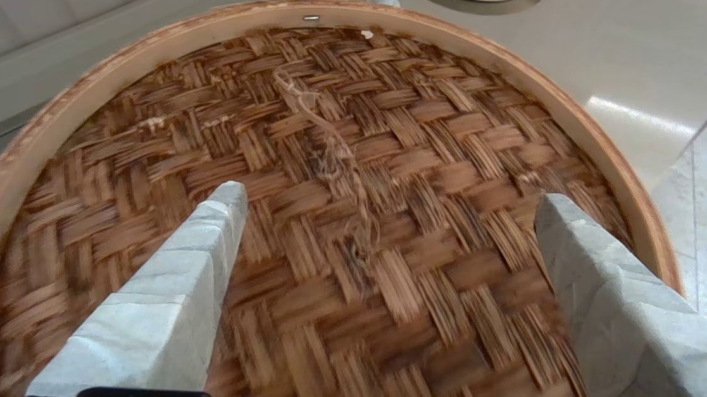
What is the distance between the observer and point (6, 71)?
51.8cm

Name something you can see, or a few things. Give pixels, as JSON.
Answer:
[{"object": "frayed fibre strand", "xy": [333, 152]}]

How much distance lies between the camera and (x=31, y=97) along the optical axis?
560 mm

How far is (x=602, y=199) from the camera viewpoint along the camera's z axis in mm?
183

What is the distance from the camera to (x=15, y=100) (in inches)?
21.53

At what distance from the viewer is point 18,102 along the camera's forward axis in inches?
21.68

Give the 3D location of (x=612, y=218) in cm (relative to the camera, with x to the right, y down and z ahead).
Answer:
(11.3, 0.9, 17.8)

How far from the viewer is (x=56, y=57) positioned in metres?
0.55

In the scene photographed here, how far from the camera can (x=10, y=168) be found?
16.7 cm

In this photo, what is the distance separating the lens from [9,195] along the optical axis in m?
0.16
